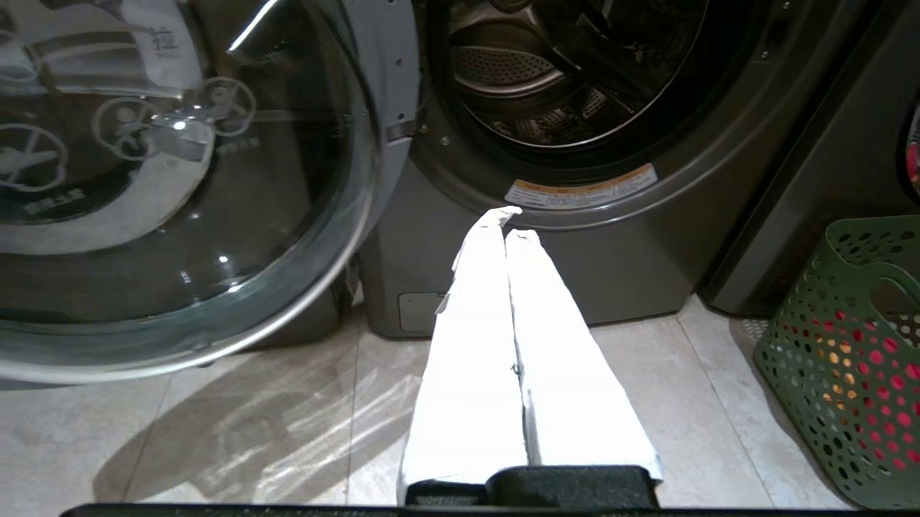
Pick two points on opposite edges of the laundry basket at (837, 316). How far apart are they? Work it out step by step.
Physical size ~ 42.3 cm
Endpoints: (837, 222), (837, 486)
Apparent size = 486 - 222 = 264 px
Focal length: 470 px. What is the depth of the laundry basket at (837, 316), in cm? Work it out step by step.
Distance from the camera = focal length * physical size / apparent size = 470 * 42.3 / 264 = 75.3 cm
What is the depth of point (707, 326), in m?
0.977
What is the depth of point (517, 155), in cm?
71.7
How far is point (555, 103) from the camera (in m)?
1.094
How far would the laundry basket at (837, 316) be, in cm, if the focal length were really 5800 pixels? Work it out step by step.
Distance from the camera = focal length * physical size / apparent size = 5800 * 42.3 / 264 = 929.3 cm
